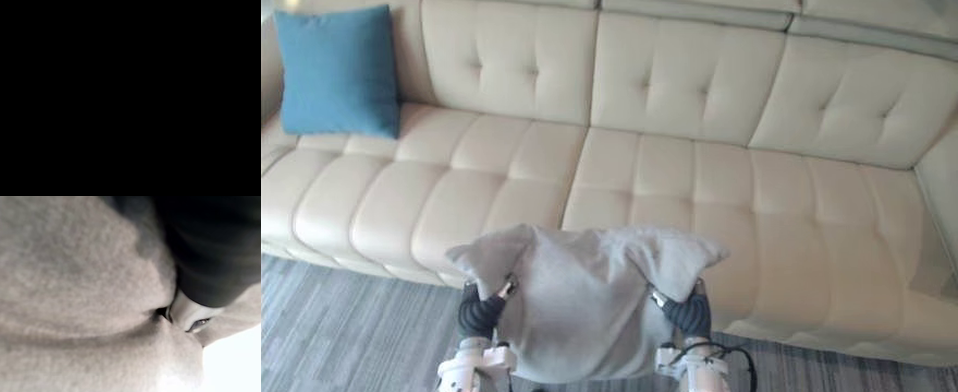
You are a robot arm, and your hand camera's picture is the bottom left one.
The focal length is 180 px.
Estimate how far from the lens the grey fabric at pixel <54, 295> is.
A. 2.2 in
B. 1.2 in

A

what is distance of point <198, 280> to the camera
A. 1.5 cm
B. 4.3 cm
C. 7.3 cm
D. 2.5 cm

C

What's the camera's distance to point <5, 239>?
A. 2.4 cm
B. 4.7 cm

B

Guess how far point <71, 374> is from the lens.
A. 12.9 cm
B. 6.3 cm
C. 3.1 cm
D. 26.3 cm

B

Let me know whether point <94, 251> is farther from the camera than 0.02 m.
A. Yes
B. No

A

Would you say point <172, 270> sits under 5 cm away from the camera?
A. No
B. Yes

A

